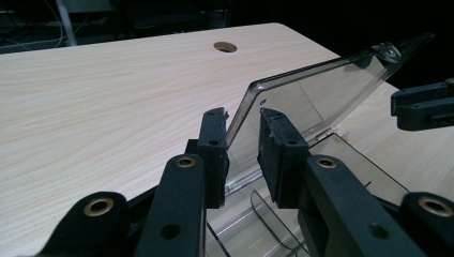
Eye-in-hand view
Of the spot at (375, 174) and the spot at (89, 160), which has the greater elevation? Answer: spot at (375, 174)
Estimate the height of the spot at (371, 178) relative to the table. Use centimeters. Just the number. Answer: 3.1
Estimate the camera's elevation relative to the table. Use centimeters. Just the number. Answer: 21.2
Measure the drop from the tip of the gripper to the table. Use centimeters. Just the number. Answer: 13.5
